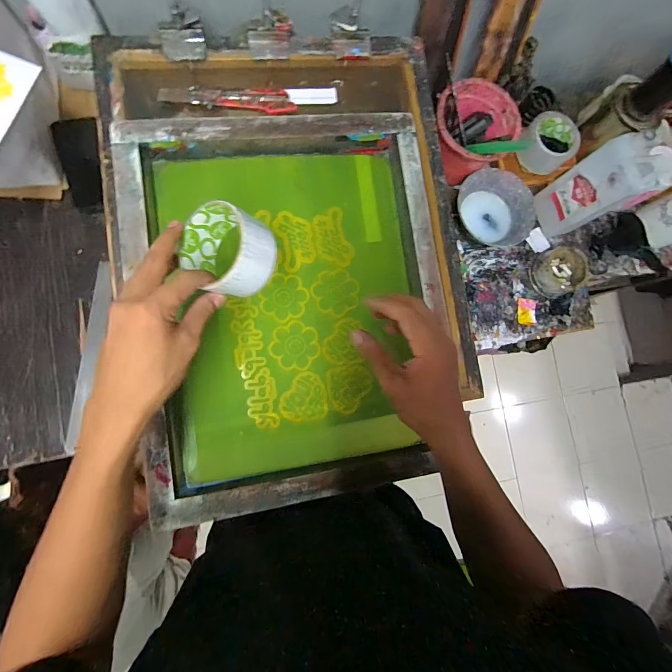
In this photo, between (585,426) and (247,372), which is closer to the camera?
(247,372)

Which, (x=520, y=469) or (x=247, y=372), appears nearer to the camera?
(x=247, y=372)

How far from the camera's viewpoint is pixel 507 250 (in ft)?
2.355

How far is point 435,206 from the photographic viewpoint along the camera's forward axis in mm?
538

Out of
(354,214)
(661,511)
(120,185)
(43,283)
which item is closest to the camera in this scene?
(120,185)

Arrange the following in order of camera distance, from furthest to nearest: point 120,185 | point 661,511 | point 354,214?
point 661,511
point 354,214
point 120,185

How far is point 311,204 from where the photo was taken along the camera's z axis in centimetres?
51.0

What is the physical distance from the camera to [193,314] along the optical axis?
30.5 centimetres

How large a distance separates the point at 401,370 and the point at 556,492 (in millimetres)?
1715

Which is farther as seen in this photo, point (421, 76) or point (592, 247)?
point (592, 247)

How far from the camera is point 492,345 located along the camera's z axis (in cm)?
68.7

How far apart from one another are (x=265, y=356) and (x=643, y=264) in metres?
0.848

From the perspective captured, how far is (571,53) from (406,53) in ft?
1.725

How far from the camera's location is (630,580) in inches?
56.56

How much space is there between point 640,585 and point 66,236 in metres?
2.263

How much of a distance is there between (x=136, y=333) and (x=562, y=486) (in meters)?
1.878

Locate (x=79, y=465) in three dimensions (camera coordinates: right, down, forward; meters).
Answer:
(-0.203, 0.103, 0.271)

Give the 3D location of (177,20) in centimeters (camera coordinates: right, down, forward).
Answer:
(-22.4, -44.5, 48.2)

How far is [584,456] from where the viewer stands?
1590 mm

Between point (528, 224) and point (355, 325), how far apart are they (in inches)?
17.40

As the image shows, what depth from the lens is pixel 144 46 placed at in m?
0.499

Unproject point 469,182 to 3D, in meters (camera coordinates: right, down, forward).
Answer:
(0.262, -0.299, 0.667)

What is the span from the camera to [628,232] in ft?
2.471
